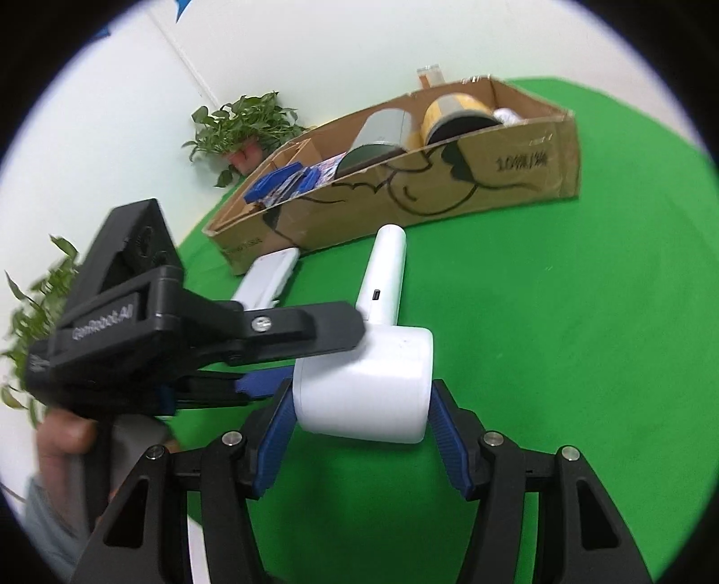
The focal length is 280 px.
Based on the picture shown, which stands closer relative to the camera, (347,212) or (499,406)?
(499,406)

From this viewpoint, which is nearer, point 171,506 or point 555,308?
point 171,506

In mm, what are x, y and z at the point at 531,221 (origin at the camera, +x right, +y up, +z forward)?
(131, 68, 174)

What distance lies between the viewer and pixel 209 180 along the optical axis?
0.901 m

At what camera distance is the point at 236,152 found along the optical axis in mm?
855

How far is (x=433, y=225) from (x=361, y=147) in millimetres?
88

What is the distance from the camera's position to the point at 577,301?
0.125 meters

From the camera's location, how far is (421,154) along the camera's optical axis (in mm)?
170

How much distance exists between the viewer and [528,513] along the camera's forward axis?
0.271ft

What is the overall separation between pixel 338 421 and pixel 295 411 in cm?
1.9

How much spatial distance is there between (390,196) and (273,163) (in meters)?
0.357

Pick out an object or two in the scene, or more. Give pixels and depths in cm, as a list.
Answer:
- yellow canister [454,112]: 15.7 cm
- cardboard box [449,189]: 18.8 cm
- potted plant [242,121]: 75.0 cm
- grey canister [377,134]: 20.1 cm
- green cloth [561,337]: 12.0 cm
- white handheld blower [364,395]: 10.4 cm

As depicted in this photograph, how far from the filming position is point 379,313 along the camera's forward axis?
13.7 cm

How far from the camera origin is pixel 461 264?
182mm

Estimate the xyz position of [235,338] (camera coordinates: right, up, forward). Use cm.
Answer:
(-3.6, -0.8, 7.4)

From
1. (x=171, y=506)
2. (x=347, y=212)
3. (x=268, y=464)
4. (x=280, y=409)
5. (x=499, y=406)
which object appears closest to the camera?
(x=171, y=506)

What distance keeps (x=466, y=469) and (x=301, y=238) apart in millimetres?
241

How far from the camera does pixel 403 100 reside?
0.388 meters
